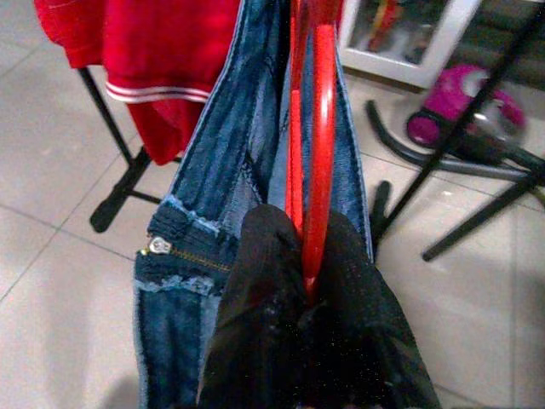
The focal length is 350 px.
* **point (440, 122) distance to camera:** 0.897 m.
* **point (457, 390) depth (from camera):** 0.730 m.
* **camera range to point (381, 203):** 0.898 m.
